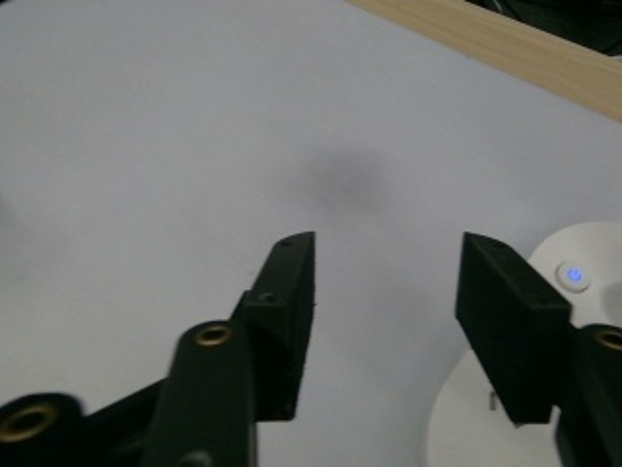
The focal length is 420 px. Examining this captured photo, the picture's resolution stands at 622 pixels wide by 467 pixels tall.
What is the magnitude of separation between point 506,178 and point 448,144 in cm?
4.6

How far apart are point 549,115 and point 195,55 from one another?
291 mm

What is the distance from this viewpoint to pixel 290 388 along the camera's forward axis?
0.242 feet

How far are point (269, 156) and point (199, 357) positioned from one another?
0.817 ft

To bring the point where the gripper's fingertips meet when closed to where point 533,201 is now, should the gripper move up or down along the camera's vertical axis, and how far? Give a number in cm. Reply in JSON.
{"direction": "up", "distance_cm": 2.7}

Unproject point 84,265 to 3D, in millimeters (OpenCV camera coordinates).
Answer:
(-140, 20, 275)

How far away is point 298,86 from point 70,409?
0.311m

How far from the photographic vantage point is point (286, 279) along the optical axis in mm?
81

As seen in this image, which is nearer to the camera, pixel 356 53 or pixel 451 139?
pixel 451 139

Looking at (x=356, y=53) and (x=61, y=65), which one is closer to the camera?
(x=356, y=53)

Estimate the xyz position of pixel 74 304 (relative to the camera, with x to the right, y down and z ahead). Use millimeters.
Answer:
(-139, 42, 262)

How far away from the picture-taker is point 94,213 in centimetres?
29.6

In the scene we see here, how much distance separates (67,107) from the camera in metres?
0.357

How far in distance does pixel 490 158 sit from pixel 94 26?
38.3cm

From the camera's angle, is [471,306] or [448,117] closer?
[471,306]

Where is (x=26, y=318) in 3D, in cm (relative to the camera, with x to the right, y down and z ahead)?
(-16.7, 5.0, 26.1)

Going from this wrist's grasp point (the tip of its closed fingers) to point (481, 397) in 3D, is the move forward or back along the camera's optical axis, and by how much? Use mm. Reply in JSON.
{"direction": "forward", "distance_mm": 65}

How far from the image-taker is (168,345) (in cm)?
24.0

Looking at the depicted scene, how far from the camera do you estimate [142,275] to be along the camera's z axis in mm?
266

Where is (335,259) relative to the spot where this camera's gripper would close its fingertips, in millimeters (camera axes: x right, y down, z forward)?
(-3, 9, 142)

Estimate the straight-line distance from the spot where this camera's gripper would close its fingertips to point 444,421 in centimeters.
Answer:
10.3

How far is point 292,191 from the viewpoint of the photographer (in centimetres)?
28.3

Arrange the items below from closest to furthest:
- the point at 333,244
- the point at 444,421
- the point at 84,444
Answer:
the point at 84,444 < the point at 444,421 < the point at 333,244

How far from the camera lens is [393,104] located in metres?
0.314

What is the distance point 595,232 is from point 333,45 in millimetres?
253

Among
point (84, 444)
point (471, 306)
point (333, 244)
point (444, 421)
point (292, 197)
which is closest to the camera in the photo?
point (84, 444)

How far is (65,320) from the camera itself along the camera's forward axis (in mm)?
257
